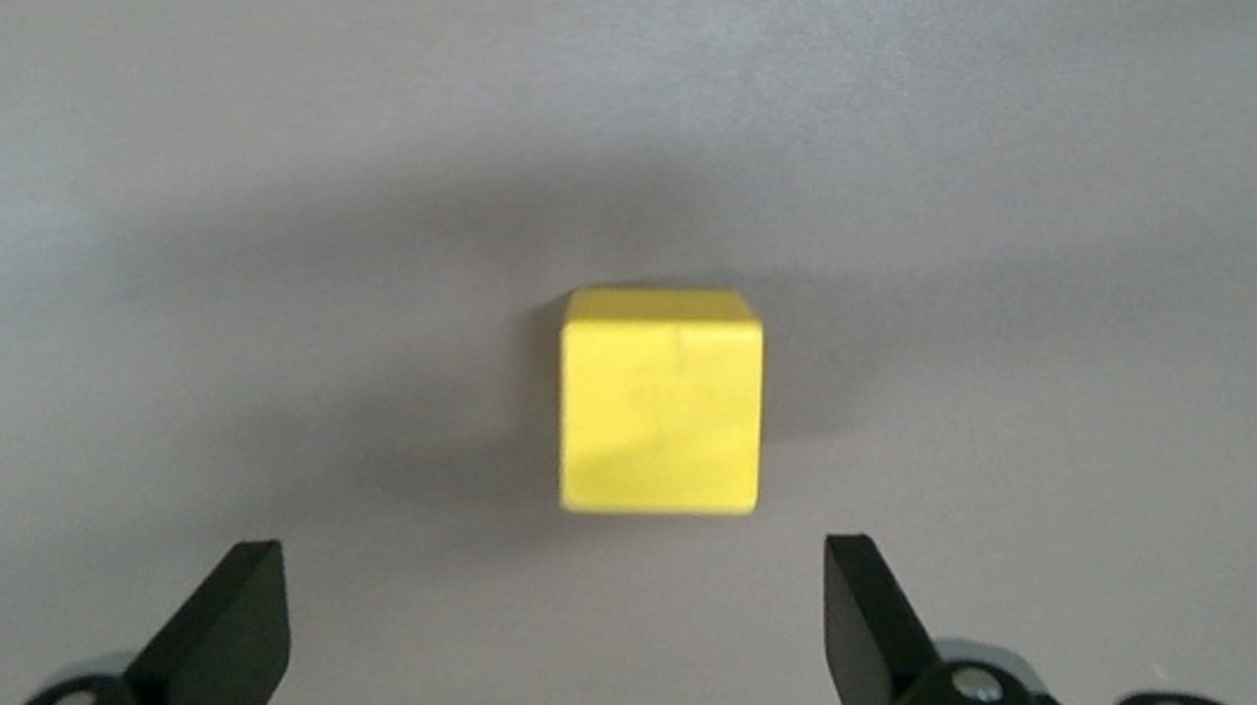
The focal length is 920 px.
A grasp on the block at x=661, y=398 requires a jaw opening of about fifty millimetres.
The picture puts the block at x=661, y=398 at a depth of two hundred thirty millimetres.
